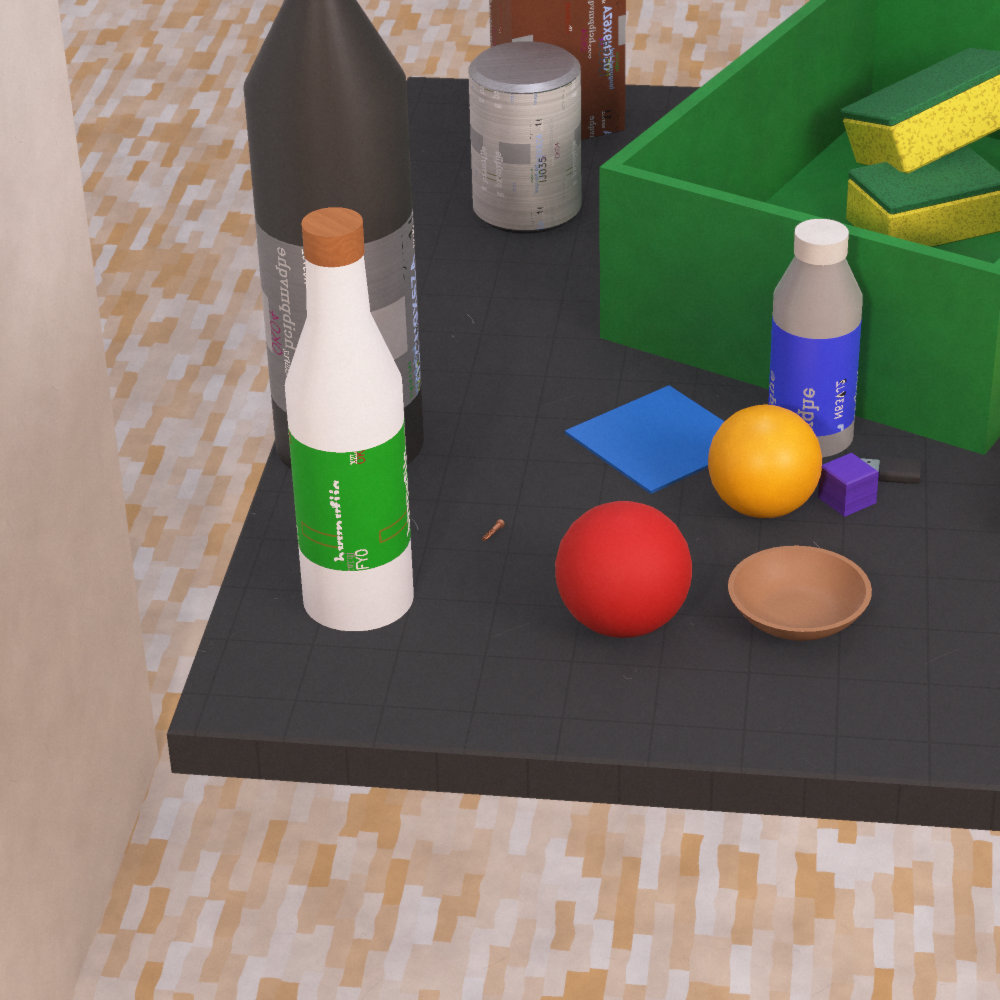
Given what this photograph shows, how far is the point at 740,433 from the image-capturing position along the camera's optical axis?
1384mm

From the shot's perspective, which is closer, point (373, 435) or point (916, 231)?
point (373, 435)

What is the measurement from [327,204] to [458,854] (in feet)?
3.28

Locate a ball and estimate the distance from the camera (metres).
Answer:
[765, 461], 1.375 metres

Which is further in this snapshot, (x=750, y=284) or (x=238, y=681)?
(x=750, y=284)

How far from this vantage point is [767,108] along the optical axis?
5.487 feet

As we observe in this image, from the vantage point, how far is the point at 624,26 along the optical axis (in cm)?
176.8

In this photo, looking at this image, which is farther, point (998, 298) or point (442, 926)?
point (442, 926)

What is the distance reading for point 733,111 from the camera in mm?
1628

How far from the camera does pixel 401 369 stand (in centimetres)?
143.1

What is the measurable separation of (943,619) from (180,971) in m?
0.99

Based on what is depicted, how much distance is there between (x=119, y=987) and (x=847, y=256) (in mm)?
1004

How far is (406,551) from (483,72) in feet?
1.44

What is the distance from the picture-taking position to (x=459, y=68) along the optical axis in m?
3.55

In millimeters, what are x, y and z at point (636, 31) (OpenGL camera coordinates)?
(198, 678, -3640)

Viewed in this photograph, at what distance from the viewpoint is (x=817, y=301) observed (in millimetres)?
1410

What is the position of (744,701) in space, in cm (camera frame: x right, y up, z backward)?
(12.5, -10.3, -128.6)

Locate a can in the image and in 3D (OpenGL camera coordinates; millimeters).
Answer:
(525,136), at (17, 238, -1647)

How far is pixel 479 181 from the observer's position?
66.38 inches
